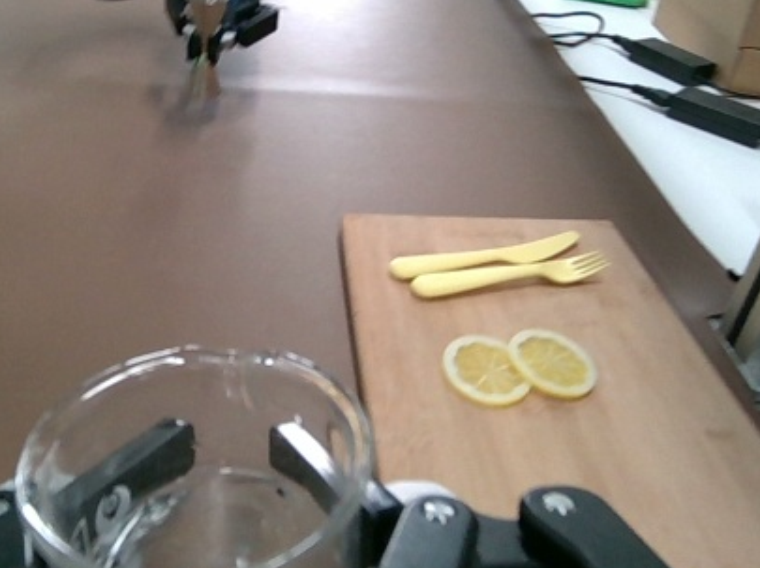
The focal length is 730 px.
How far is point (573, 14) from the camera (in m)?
1.18
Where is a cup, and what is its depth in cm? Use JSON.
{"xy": [190, 493], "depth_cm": 14.7}
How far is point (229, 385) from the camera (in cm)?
15.1
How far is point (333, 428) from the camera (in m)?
0.14
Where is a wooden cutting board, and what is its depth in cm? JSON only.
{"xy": [665, 443], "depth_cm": 43.1}
